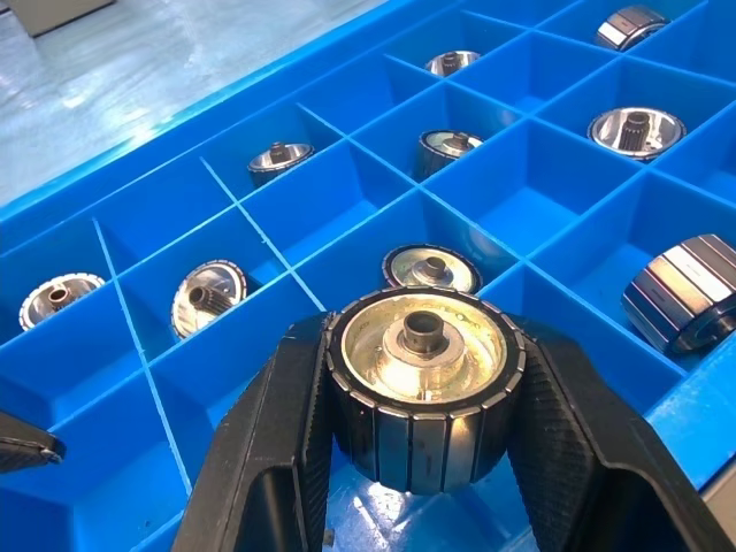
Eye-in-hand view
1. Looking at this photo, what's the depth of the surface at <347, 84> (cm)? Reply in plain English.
From the lens, the surface at <347, 84> is about 22.2 cm away.
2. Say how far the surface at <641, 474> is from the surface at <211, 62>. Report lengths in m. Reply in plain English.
Measured point to point, the surface at <641, 474> and the surface at <211, 62> are 0.450 m apart.
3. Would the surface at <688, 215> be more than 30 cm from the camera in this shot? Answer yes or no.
no
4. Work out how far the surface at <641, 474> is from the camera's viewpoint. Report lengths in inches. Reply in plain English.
The surface at <641, 474> appears at a camera distance of 2.2 in.
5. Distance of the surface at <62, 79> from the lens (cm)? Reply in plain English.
Along the camera's viewing axis, the surface at <62, 79> is 47.7 cm out.
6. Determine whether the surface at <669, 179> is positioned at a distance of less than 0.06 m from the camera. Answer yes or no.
no
